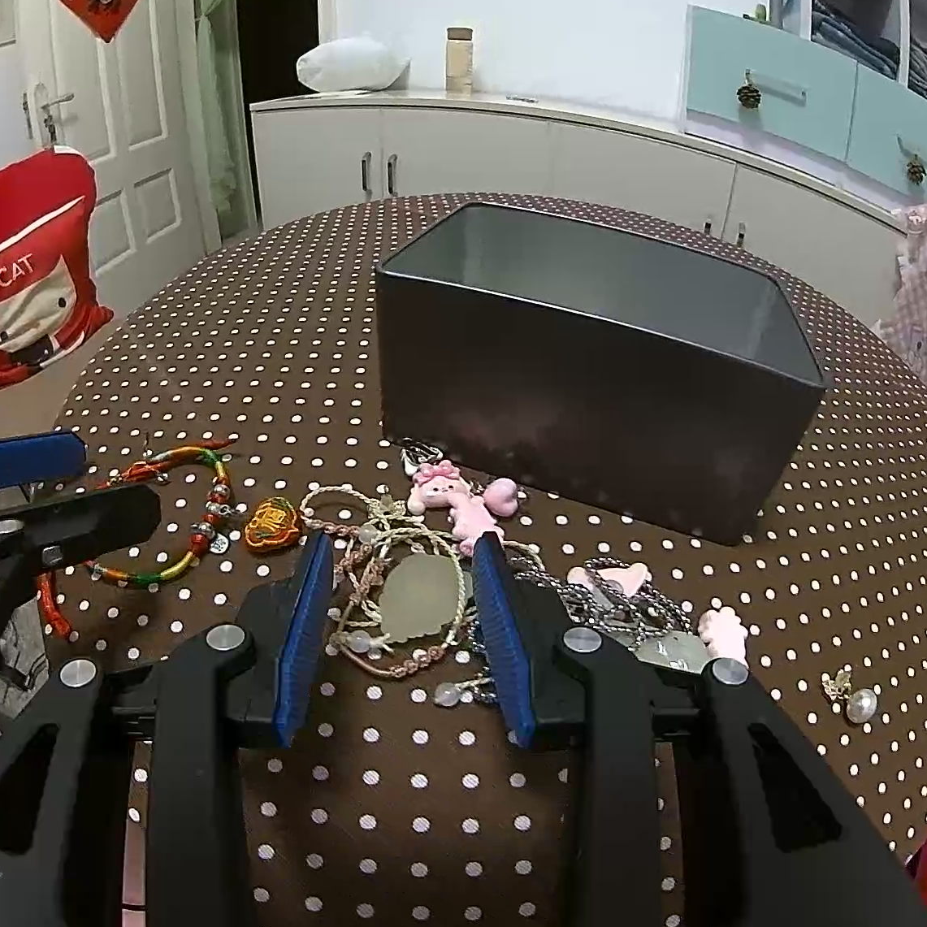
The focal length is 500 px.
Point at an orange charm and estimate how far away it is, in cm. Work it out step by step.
Location: (271, 526)
Edges: (243, 537), (299, 514)
Apparent size = sqrt((299 - 243)**2 + (537 - 514)**2) = 61 px
Real size ~ 1.9 cm
Depth = focal length * real size / apparent size = 500 * 1.9 / 61 = 15.6 cm
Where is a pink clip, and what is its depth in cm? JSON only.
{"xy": [722, 635], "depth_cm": 11.3}
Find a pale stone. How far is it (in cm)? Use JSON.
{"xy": [421, 598], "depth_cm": 13.4}
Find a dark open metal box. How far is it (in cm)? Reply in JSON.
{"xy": [588, 371], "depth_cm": 13.2}
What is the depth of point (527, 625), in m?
0.083
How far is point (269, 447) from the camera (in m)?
0.185
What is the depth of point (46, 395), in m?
0.691
